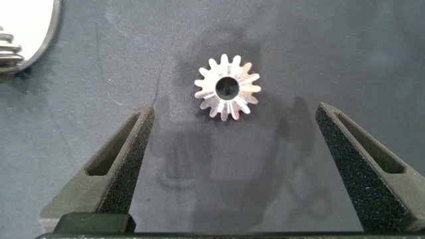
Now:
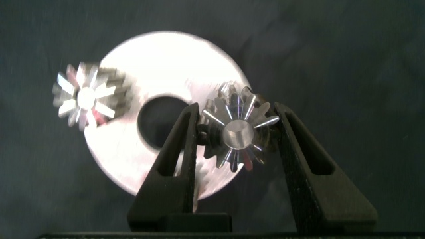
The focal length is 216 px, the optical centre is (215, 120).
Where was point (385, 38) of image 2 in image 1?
out of view
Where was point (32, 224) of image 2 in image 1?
out of view
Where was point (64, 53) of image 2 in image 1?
out of view
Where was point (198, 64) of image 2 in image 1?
out of view
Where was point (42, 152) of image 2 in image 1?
out of view
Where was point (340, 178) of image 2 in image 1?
on the gripper
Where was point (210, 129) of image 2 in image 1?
moved
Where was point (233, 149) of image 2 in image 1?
moved
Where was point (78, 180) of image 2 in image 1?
out of view
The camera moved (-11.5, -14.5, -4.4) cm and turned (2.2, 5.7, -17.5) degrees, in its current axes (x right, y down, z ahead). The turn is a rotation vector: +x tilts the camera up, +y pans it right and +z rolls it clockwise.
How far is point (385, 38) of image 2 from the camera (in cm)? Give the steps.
Same point in image 1: out of view, so can't triangulate
Depth ≈ 16.1 cm
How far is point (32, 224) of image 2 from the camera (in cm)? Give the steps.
Same point in image 1: out of view, so can't triangulate
Depth ≈ 20.1 cm
